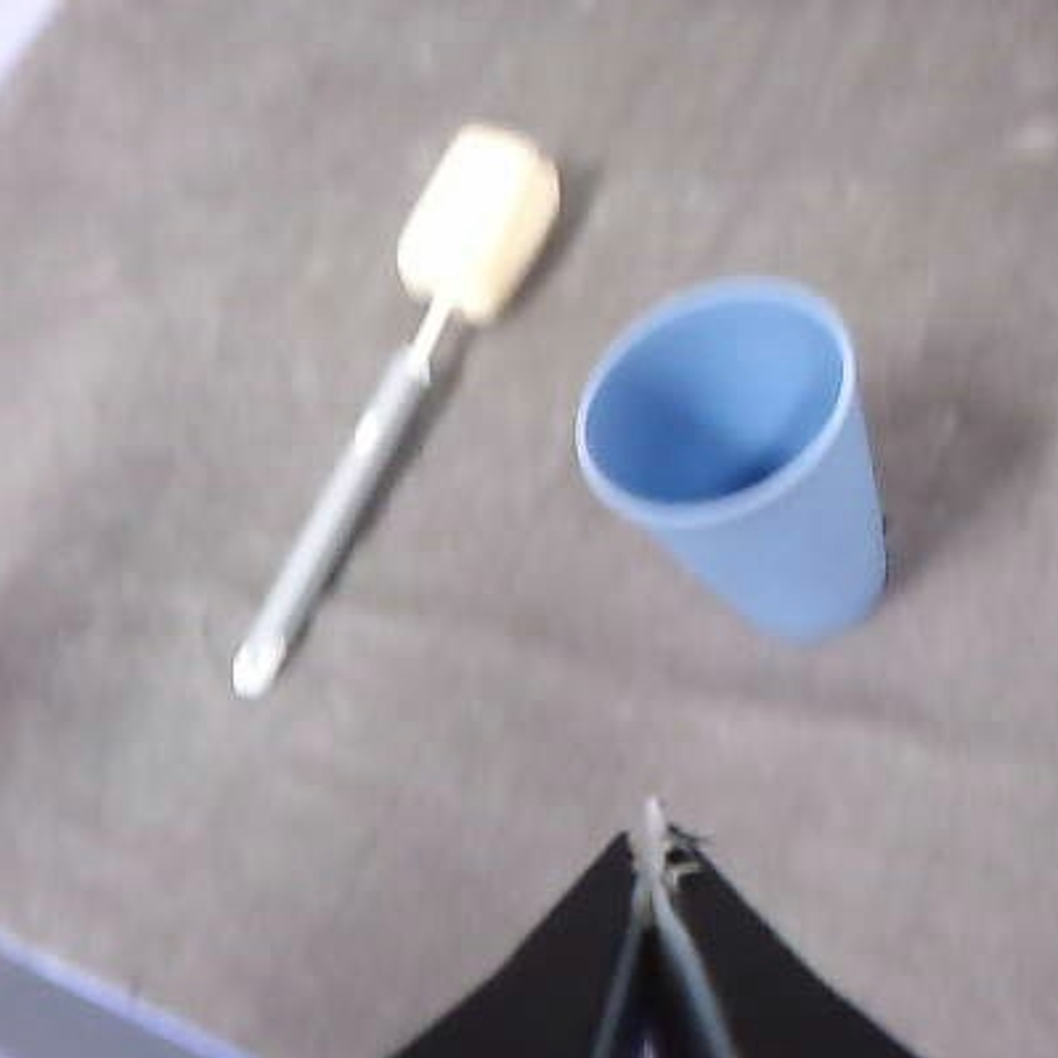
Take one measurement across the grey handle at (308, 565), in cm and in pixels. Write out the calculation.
Real span: about 17.0 cm
Edges: (239, 696), (421, 354)
Apparent span = sqrt((421 - 239)^2 + (696 - 354)^2) = 387 px
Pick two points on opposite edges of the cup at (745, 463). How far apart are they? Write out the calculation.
Real span: about 7.8 cm
Edges: (595, 490), (867, 443)
Apparent span = sqrt((867 - 595)^2 + (490 - 443)^2) = 276 px
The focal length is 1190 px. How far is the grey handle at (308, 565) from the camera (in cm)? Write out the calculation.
Distance from the camera = focal length * real span / apparent span = 1190 * 17.0 / 387 = 52.3 cm
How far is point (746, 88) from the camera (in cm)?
55.7
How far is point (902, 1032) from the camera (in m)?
0.35
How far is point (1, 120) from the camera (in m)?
0.81
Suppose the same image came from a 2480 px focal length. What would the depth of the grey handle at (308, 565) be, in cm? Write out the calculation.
Distance from the camera = focal length * real span / apparent span = 2480 * 17.0 / 387 = 108.9 cm
